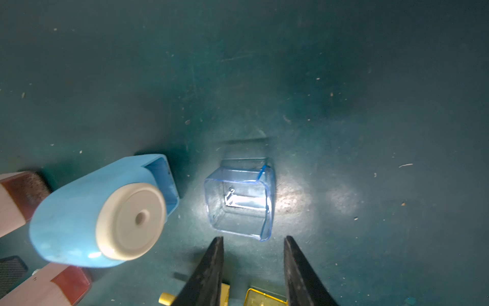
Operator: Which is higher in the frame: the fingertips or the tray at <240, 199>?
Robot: the tray at <240, 199>
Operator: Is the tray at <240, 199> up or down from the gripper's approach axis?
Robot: down
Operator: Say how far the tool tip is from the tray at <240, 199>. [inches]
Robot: 3.2
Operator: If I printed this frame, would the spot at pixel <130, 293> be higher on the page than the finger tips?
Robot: no
